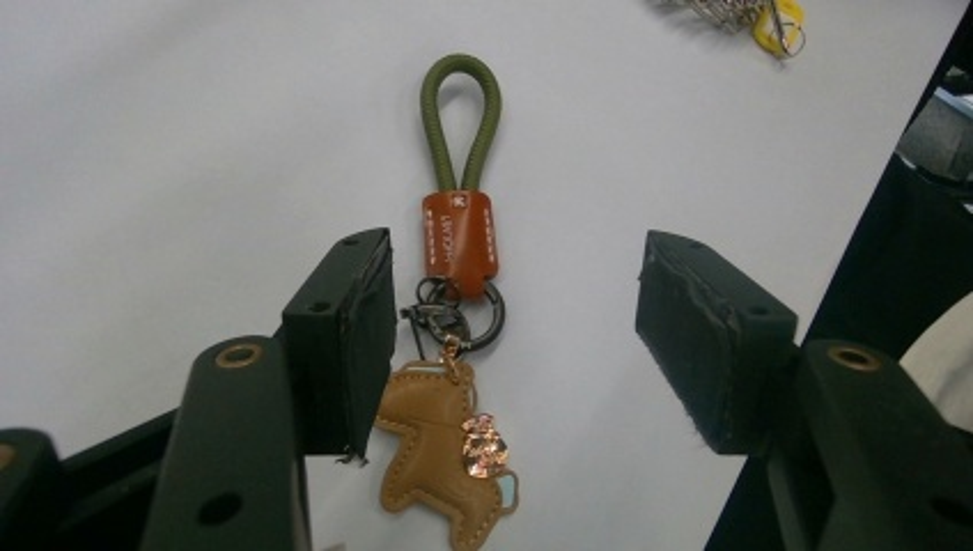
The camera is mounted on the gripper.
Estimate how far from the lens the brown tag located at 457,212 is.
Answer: 18 cm.
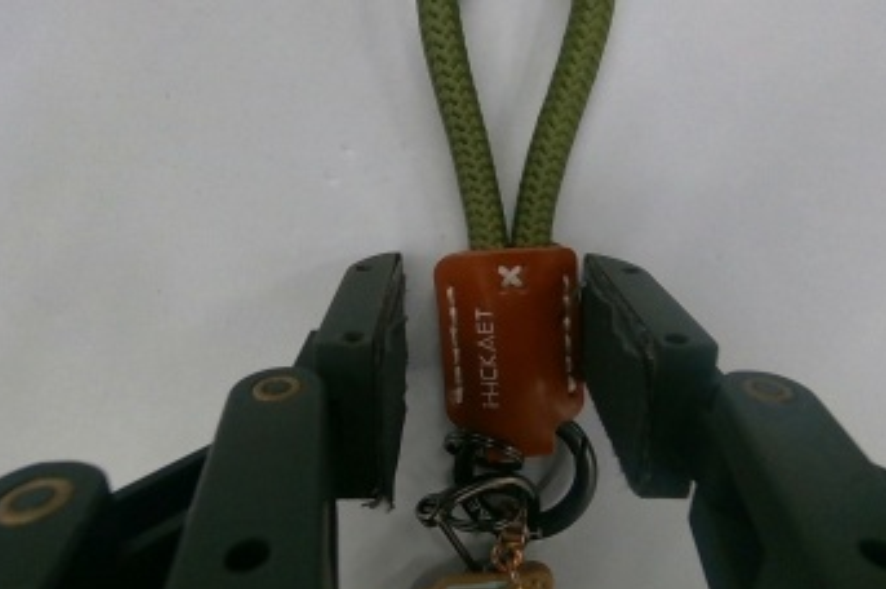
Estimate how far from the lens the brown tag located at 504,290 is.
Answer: 10 cm.
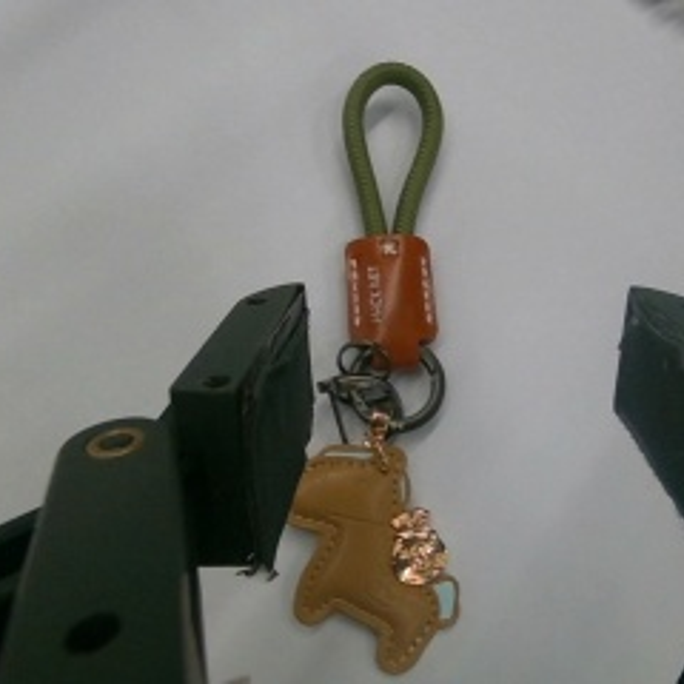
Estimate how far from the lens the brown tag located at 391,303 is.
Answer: 18 cm.
